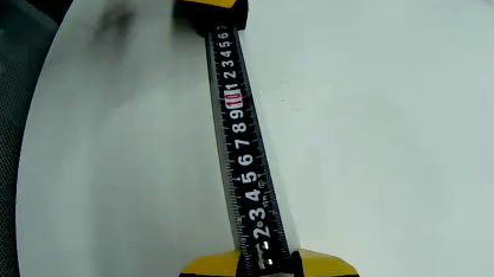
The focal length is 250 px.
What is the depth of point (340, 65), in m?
0.175
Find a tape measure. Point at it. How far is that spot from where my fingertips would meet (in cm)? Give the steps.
Where the fingertips would meet: at (269, 248), depth ≈ 12.5 cm
Tape measure: at (245, 173), depth ≈ 13.0 cm
Ahead = object depth − fingertip depth = 13.0 − 12.5 = 0.5 cm
Right of the fingertips ≈ -1.2 cm
Down from the fingertips ≈ -4.1 cm
Straight-line distance = √(ahead² + right² + down²) = √(0.5² + (-1.2)² + (-4.1)²) = 4.3 cm
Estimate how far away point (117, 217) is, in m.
0.133
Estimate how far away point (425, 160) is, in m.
0.143
